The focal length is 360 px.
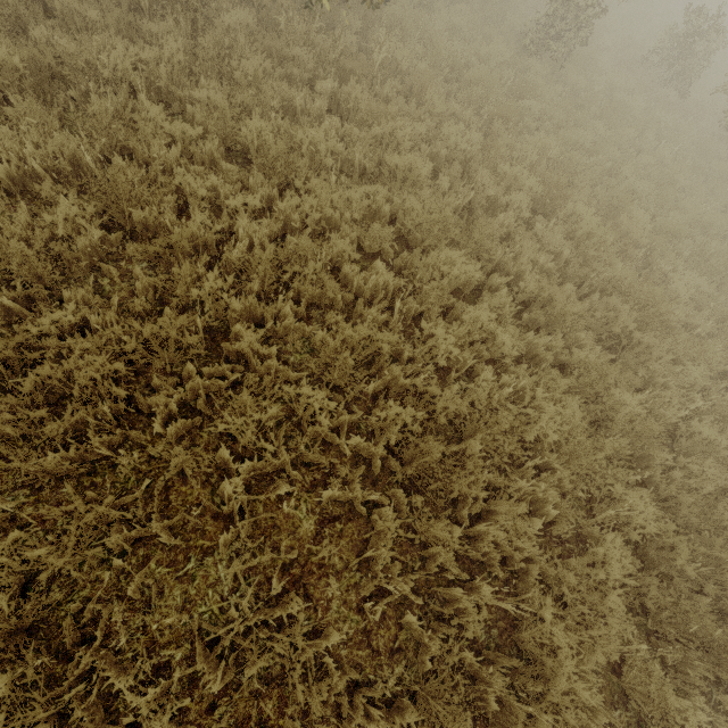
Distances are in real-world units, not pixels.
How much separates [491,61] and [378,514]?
10151 mm

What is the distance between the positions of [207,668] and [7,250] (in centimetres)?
378

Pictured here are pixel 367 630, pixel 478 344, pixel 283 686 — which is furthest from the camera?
pixel 478 344

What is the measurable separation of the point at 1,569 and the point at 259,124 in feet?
16.1

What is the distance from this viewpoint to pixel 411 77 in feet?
23.9

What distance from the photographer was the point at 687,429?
495cm

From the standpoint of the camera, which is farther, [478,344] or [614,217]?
[614,217]

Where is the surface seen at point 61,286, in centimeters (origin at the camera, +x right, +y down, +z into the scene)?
(-288, -74, 347)

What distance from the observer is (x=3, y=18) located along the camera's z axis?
15.5 feet

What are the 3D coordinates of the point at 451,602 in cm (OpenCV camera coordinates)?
(74, 203, 311)

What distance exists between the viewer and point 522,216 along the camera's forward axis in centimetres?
593

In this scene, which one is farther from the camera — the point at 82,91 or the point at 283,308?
the point at 82,91

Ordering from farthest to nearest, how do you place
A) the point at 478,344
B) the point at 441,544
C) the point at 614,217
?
the point at 614,217 → the point at 478,344 → the point at 441,544

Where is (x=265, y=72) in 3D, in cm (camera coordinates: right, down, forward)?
(-144, -427, 533)

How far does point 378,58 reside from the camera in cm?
670

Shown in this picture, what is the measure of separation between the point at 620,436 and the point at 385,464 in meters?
3.06

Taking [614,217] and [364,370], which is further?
[614,217]

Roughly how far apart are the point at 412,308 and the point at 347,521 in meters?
2.50

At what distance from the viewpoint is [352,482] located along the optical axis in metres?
3.29

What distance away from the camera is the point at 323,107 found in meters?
5.77

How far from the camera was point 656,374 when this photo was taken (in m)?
5.08

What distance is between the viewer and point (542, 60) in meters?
10.1

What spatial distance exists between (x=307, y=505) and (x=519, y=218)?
19.2 feet
